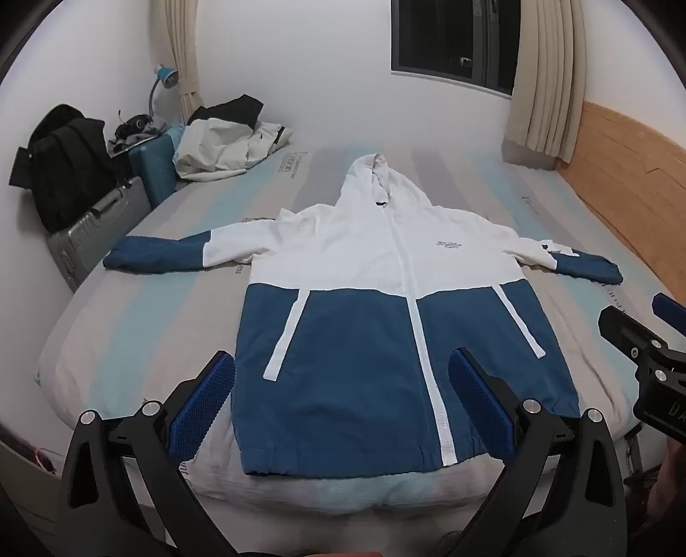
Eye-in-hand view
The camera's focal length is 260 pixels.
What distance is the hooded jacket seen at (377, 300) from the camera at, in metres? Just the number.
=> 0.426
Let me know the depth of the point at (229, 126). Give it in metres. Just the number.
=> 0.895
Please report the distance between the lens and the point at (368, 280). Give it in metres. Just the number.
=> 0.463
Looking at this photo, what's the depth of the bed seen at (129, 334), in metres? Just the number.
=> 0.367
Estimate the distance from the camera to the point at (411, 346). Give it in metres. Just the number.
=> 0.364
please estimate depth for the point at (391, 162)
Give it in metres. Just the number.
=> 1.023
